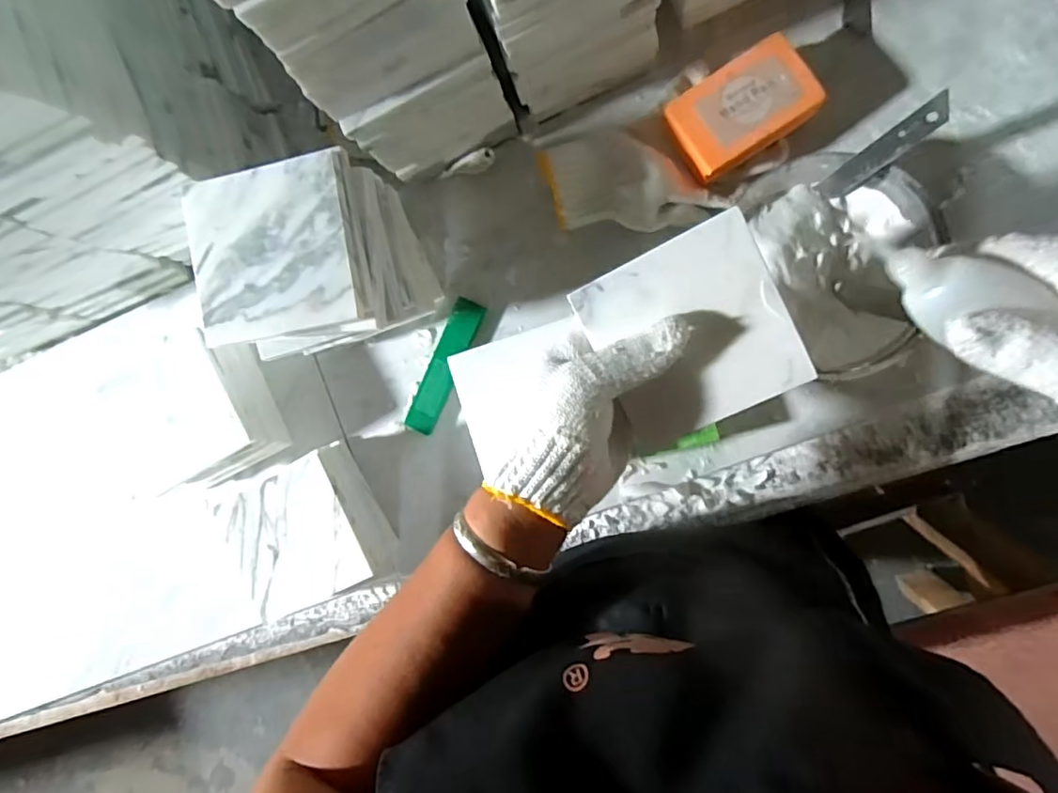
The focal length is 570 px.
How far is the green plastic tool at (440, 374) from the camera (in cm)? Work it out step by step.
Edge pixels: (473, 301), (415, 431)
Actual size across the view ≈ 11.5 cm
Size in pixels = √((473 - 415)² + (431 - 301)²) = 142 px
Distance from the camera = focal length × actual size / size in pixels = 570 × 11.5 / 142 = 46.2 cm
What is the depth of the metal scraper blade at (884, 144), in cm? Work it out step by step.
Edge pixels: (821, 197), (949, 103)
Actual size across the view ≈ 10.3 cm
Size in pixels = √((949 - 821)² + (197 - 103)²) = 159 px
Distance from the camera = focal length × actual size / size in pixels = 570 × 10.3 / 159 = 36.9 cm
